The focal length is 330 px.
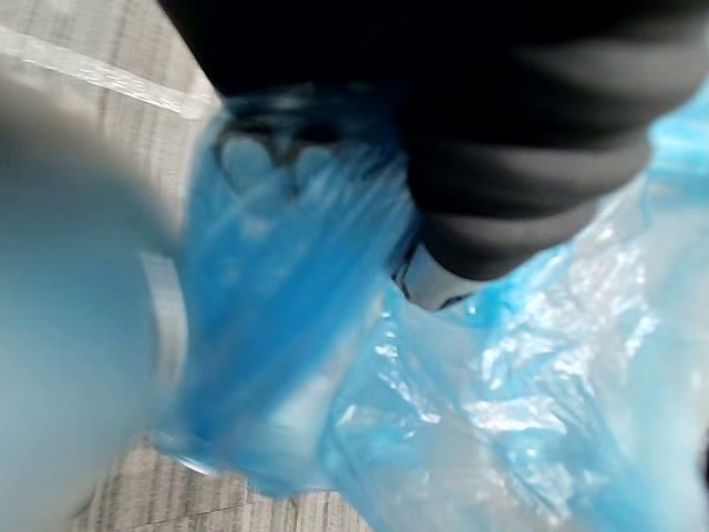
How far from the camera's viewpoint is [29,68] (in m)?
0.429

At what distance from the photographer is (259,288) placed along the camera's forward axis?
0.100m

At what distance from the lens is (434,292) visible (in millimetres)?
86

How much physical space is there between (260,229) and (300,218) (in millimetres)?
13

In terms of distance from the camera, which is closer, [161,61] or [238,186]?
[238,186]

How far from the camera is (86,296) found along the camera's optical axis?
14.3cm

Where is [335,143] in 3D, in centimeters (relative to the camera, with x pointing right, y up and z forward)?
(-0.6, 2.8, 7.1)

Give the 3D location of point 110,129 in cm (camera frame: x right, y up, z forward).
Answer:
(-36.1, 20.6, 47.6)

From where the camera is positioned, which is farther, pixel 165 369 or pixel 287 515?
pixel 287 515

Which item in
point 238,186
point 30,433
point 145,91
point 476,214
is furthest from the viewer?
point 145,91

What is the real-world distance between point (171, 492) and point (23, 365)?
1.610ft

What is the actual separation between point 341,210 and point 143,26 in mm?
658

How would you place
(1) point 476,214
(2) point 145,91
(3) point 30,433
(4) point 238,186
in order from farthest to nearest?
(2) point 145,91, (3) point 30,433, (4) point 238,186, (1) point 476,214

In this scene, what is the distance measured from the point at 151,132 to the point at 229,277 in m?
0.539

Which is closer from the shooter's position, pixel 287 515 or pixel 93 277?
pixel 93 277

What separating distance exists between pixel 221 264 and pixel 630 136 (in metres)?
0.094

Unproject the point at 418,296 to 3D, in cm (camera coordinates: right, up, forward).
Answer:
(1.5, -0.6, 9.2)

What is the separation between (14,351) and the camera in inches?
4.80

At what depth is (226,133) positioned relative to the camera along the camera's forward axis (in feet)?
0.257

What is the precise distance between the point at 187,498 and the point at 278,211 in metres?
0.594

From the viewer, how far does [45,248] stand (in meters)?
0.140

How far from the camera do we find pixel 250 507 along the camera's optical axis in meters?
0.555

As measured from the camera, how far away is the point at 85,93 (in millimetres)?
464
